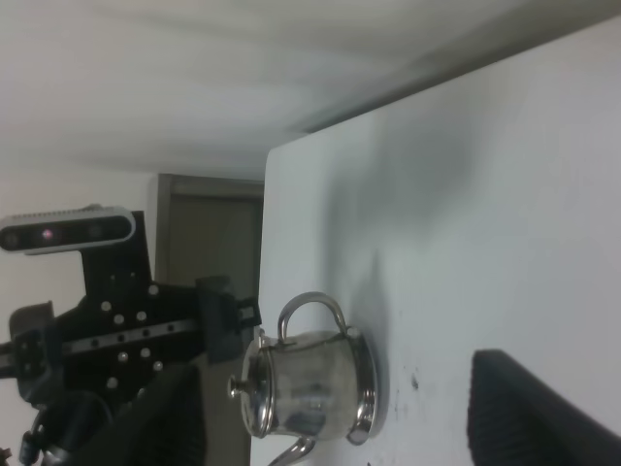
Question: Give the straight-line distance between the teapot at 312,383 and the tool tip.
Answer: The Euclidean distance from the gripper fingertips to the teapot at 312,383 is 0.350 m.

